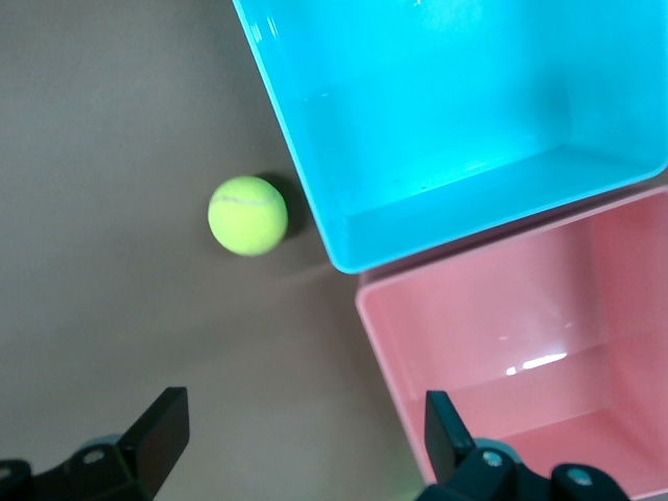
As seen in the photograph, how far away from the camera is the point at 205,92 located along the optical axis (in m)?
0.35

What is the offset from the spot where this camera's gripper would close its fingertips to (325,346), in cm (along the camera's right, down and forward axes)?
(-0.2, 4.4, 28.4)

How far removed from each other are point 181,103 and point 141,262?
0.16 meters

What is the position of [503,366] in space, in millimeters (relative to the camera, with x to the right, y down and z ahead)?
(193, 133, 465)

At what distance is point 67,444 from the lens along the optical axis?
0.50 meters

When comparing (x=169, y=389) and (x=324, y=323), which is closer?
(x=169, y=389)

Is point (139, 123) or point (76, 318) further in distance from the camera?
point (76, 318)

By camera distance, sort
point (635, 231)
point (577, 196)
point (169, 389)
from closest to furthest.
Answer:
point (169, 389) → point (577, 196) → point (635, 231)

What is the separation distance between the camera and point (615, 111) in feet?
0.97

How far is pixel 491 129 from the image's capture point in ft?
1.20

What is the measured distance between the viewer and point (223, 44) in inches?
13.16

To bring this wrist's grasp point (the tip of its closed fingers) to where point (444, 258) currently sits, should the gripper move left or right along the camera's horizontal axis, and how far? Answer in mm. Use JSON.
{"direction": "right", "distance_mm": 89}

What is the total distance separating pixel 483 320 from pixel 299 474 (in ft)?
1.02

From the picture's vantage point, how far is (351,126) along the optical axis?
0.36m

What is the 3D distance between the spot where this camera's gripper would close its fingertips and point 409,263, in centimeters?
16.6

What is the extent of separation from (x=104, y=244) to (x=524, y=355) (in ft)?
1.53

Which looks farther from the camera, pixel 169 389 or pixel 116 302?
pixel 116 302

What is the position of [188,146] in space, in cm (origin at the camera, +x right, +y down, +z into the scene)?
(-13.4, -9.6, 36.5)

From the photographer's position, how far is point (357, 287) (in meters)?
0.42

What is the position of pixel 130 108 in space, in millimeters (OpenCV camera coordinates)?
(-180, -127, 352)

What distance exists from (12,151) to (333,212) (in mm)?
297

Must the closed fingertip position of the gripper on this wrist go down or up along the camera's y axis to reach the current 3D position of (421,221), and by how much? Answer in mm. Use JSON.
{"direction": "up", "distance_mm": 84}

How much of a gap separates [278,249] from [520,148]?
0.25 metres

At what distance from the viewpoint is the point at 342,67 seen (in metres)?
0.34

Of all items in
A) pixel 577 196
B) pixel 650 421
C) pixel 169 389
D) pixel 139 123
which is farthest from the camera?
pixel 650 421

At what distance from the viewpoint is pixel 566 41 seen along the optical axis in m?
0.32

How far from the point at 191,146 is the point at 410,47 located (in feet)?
0.69
